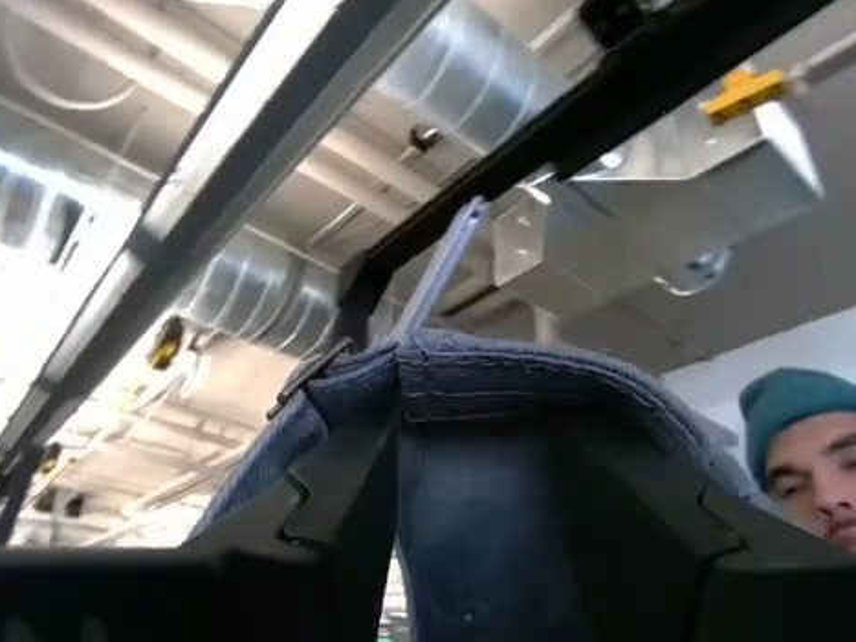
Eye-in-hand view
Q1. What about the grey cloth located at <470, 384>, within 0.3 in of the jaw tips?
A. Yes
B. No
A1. B

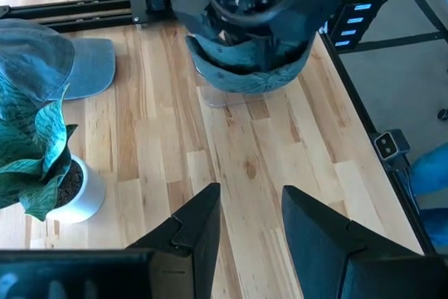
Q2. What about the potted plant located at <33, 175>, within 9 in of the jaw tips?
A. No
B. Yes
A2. A

